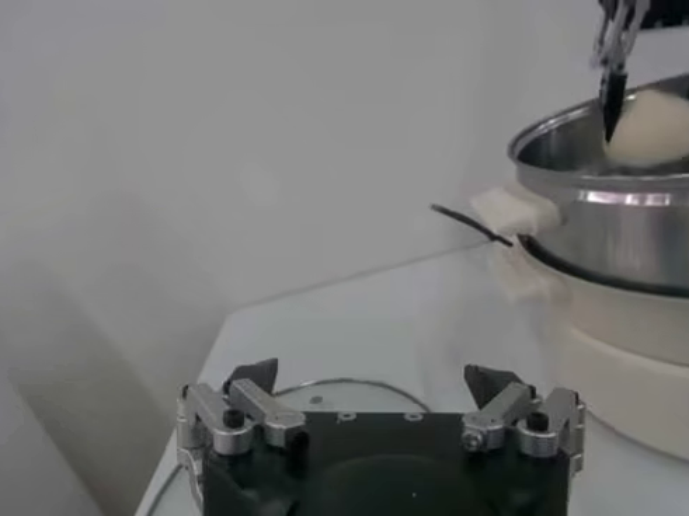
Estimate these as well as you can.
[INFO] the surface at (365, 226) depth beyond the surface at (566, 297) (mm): 394
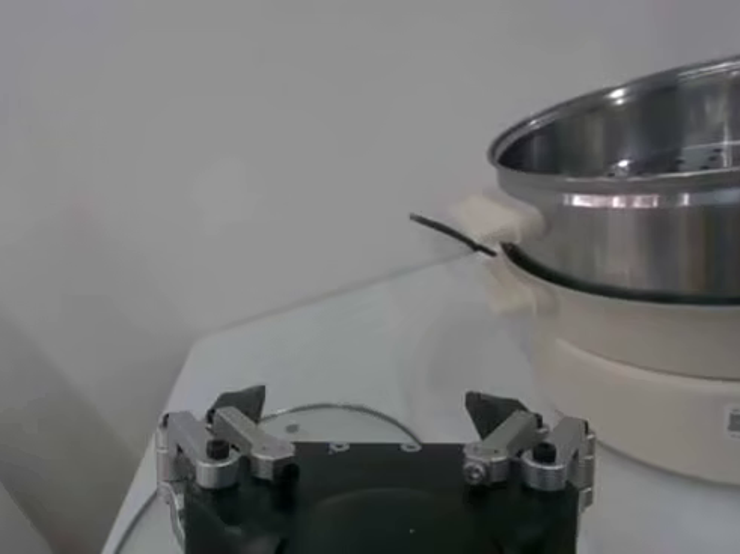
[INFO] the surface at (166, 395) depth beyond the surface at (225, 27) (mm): 199
